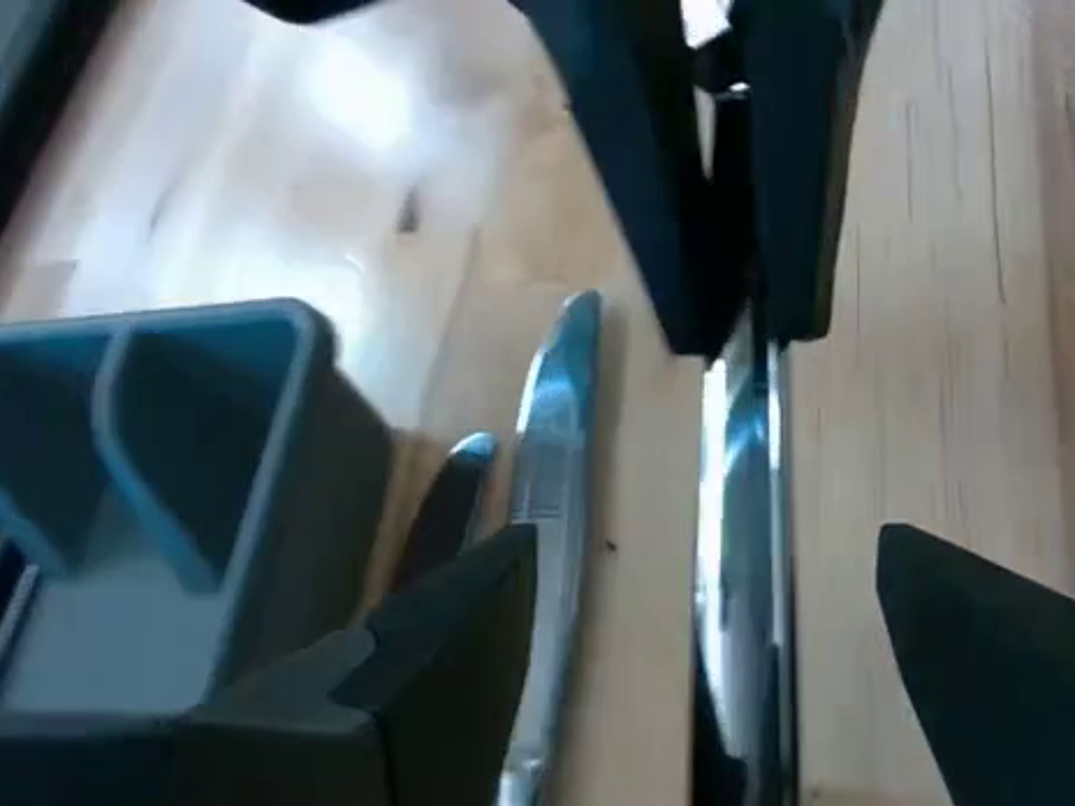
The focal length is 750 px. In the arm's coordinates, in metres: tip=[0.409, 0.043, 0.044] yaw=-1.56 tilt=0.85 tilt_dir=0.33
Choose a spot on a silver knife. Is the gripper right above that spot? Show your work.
Silver knife: pixel (552, 466)
Where the gripper would land: (779, 615)
Offset right in the image ≈ -0.051 m
Offset up in the image ≈ 0.038 m
Image right, in the arm's axes = (cos(yaw), sin(yaw)) = (cos(-1.56), sin(-1.56)) = (0.011, -1.000)
Image up, in the arm's axes = (-sin(yaw), cos(yaw)) = (1.000, 0.011)
Move = offset right × image right + offset up × image up = -0.051 × (0.011, -1.000) + 0.038 × (1.000, 0.011) = (0.037, 0.051) m
Goal = tip + move = (0.409, 0.043) + (0.037, 0.051) = (0.446, 0.094) m
Length of the move = √(0.037² + 0.051²) = 0.063 m
Lined up (within 0.02 m)? 0.063 ≥ 0.02, so no
